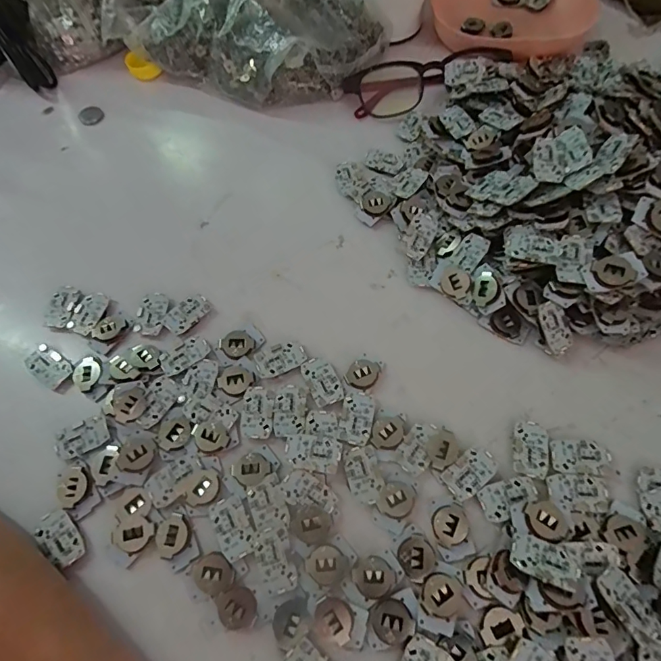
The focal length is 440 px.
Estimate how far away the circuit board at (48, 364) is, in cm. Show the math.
Endpoints: (31, 351), (65, 381)
Real size ≈ 2.8 cm
Apparent size = √((65 - 31)² + (381 - 351)²) = 45 px
Depth = focal length · real size / apparent size = 440 · 2.8 / 45 = 27.4 cm
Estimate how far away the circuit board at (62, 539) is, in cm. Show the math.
Endpoints: (44, 516), (75, 562)
Real size ≈ 2.8 cm
Apparent size = √((75 - 44)² + (562 - 516)²) = 55 px
Depth = focal length · real size / apparent size = 440 · 2.8 / 55 = 22.4 cm
